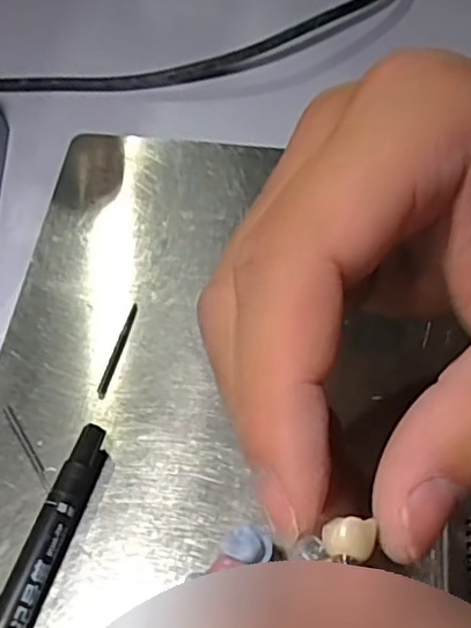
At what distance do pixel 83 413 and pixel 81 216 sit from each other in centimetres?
9.0

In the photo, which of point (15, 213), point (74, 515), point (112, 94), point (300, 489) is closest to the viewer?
point (300, 489)

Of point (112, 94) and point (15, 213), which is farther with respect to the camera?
point (112, 94)

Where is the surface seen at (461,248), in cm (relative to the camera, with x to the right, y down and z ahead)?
(4.5, -1.2, 14.4)

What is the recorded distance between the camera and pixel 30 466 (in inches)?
8.47

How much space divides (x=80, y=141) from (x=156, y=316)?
0.096 m

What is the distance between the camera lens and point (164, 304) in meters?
0.253

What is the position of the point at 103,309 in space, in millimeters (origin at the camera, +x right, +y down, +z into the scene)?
(-47, 0, 253)

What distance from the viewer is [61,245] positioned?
0.274 m

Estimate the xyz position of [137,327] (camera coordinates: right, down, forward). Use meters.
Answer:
(-0.034, 0.006, 0.247)

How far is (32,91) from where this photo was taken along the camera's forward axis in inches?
12.76

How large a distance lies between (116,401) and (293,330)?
126 millimetres

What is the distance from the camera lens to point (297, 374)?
11.6cm

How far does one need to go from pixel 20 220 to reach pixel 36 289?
0.124 feet

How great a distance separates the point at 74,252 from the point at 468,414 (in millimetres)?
185

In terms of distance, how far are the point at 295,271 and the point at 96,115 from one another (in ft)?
0.722

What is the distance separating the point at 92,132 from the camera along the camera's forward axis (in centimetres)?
30.8

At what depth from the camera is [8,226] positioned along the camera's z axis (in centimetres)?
28.0

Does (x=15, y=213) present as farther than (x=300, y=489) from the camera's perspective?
Yes

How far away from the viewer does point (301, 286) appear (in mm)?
118

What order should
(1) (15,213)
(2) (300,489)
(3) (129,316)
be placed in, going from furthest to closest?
1. (1) (15,213)
2. (3) (129,316)
3. (2) (300,489)

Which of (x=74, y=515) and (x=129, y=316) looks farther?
(x=129, y=316)

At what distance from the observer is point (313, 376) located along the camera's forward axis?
11.6 cm
